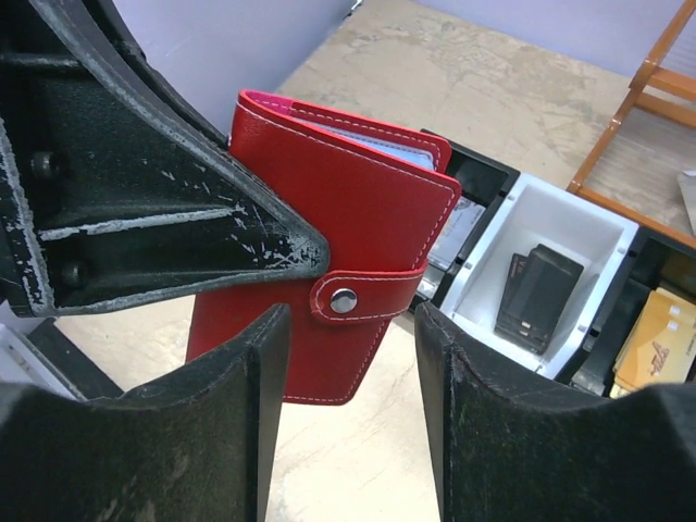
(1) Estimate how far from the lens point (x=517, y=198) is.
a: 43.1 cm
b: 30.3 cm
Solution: a
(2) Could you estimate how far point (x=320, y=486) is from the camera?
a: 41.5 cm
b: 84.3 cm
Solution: a
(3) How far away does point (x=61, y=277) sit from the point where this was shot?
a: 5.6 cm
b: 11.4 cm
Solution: b
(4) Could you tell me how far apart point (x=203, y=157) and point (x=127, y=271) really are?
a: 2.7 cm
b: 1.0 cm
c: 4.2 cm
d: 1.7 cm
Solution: c
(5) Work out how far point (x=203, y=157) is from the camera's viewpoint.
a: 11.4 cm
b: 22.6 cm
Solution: a
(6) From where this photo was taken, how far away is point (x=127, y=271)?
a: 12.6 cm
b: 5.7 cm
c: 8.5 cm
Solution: a
